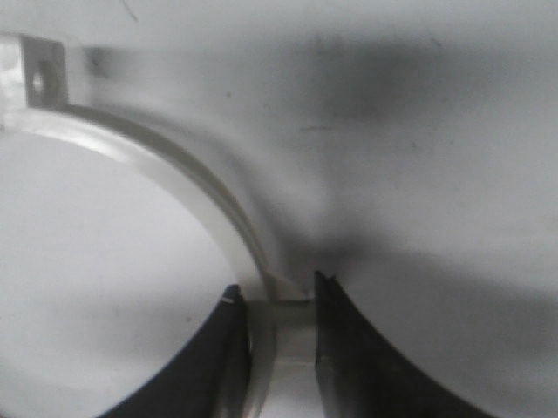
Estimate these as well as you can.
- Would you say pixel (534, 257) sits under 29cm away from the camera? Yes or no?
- Yes.
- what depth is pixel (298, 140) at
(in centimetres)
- 13cm.
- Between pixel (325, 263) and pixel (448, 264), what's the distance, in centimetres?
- 4cm.
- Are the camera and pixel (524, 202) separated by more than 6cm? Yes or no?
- Yes.
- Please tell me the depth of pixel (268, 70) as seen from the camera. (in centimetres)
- 12cm.
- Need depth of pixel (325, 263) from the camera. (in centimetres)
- 13cm.
